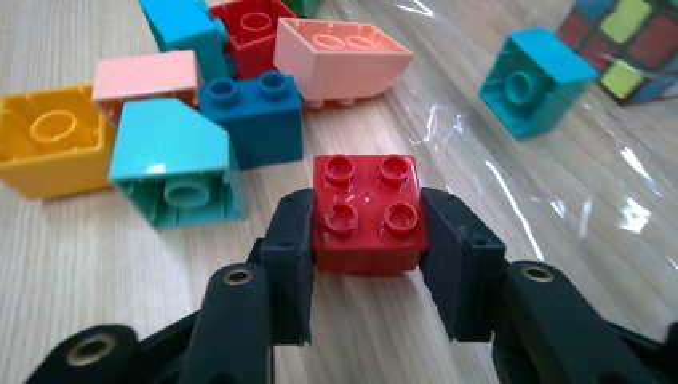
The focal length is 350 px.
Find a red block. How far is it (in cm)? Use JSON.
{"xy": [368, 210], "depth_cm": 9.4}
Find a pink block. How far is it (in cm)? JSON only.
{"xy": [344, 52], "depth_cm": 12.4}
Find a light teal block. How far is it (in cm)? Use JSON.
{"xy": [176, 164], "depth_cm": 9.5}
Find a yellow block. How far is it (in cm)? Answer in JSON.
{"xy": [51, 140], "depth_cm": 10.9}
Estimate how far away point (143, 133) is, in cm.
10.0
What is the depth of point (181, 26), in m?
0.13
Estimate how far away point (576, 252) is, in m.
0.12
